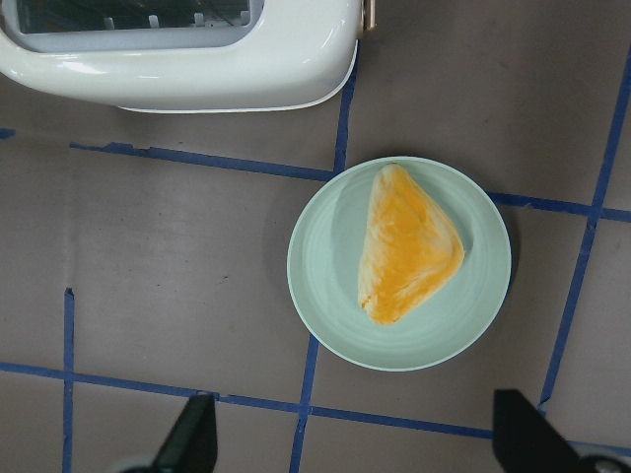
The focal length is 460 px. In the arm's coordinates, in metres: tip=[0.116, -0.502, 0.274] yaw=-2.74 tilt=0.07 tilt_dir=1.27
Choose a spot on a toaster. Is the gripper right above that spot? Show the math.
Toaster: at (198, 68)
Spot straight below the gripper: (344, 257)
Error right in the image ~ -0.080 m
Error up in the image ~ 0.137 m
Image right, in the arm's axes = (cos(yaw), sin(yaw)) = (cos(-2.74), sin(-2.74)) = (-0.920, -0.391)
Image up, in the arm's axes = (-sin(yaw), cos(yaw)) = (0.391, -0.920)
Move = error right * image right + error up * image up = -0.080 * (-0.920, -0.391) + 0.137 * (0.391, -0.920) = (0.127, -0.095) m
Target = tip + move = (0.116, -0.502) + (0.127, -0.095) = (0.243, -0.597) m
Distance to move = sqrt(0.127**2 + (-0.095)**2) = 0.159 m
Lined up (within 0.02 m)? 0.159 >= 0.02, so no
